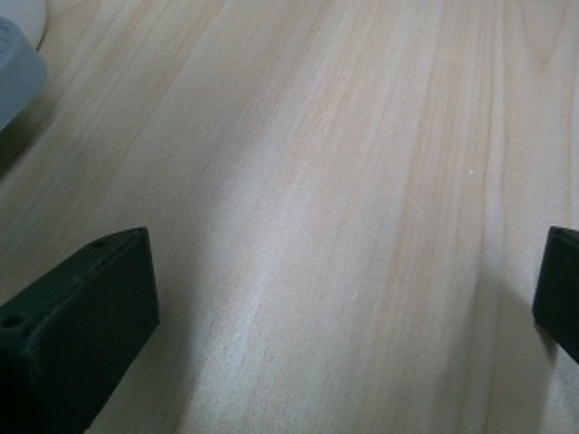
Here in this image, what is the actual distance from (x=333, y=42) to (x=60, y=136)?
0.096 m

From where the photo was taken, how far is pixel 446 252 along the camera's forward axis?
102 millimetres

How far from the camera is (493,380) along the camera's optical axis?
87 millimetres

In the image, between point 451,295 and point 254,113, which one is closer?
point 451,295

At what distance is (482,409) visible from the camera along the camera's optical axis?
85 millimetres

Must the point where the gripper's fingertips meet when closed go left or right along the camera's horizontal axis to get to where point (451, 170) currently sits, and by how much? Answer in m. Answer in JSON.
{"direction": "right", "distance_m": 0.033}

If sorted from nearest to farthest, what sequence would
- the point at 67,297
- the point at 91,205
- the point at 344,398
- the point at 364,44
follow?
the point at 67,297 < the point at 344,398 < the point at 91,205 < the point at 364,44

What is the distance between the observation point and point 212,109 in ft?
0.414

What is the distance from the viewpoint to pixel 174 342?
94mm

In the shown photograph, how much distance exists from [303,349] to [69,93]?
0.365ft

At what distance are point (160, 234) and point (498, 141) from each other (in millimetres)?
103

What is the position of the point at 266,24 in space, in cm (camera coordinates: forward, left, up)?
(14.4, 0.8, 7.1)

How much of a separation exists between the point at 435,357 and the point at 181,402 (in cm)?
5.9

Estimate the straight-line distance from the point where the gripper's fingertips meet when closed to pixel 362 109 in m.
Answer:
0.044

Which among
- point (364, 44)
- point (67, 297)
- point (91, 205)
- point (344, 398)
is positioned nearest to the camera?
point (67, 297)

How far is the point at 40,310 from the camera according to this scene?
0.058m

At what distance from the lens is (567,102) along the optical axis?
12.4cm

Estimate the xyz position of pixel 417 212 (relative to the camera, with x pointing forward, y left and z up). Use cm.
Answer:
(10.7, -3.5, 0.1)

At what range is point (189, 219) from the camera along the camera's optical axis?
0.108 meters

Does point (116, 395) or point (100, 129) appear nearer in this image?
point (116, 395)

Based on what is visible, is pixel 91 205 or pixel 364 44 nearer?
pixel 91 205

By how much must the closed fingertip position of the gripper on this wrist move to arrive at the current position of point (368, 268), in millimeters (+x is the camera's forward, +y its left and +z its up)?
(-12, -5, -7)

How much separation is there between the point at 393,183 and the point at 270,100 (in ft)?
0.158

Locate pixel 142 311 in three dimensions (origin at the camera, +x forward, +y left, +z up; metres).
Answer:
(0.080, 0.030, -0.019)

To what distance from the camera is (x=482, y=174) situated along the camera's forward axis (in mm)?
112

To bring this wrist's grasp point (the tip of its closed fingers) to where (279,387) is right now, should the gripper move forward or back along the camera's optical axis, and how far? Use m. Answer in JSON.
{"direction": "back", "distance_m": 0.024}

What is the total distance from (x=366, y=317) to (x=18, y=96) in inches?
3.91
